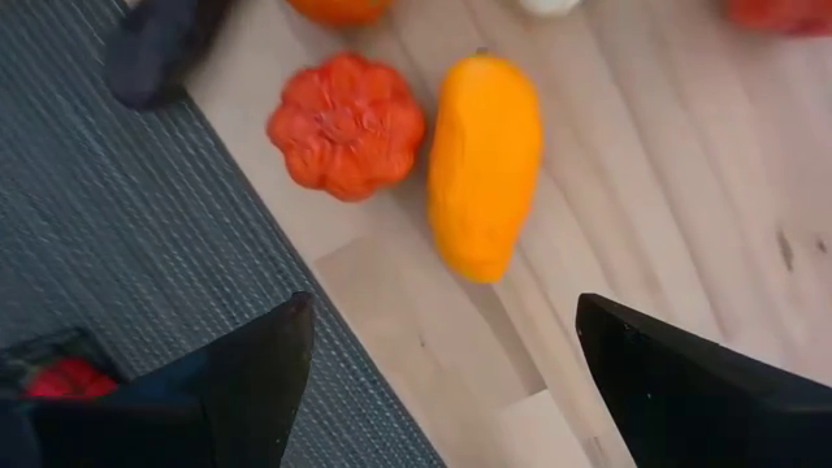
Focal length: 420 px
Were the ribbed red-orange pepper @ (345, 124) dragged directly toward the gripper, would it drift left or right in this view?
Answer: right
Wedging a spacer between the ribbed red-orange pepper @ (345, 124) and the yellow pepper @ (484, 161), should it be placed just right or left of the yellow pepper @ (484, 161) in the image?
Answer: left
